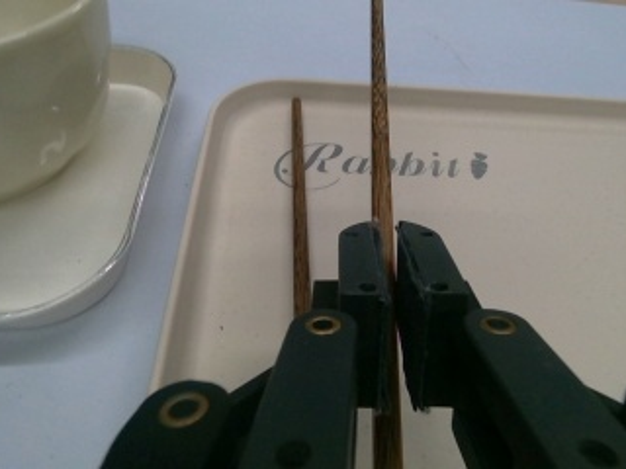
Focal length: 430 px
The z-distance from the camera to the tray at 615,243 is 6.8 in.
Measured from the camera, point 468,73 is 10.3 in away.
From the lens, point 437,28 is about 11.8 in away.
Point 556,288 is at a depth of 6.1 in.
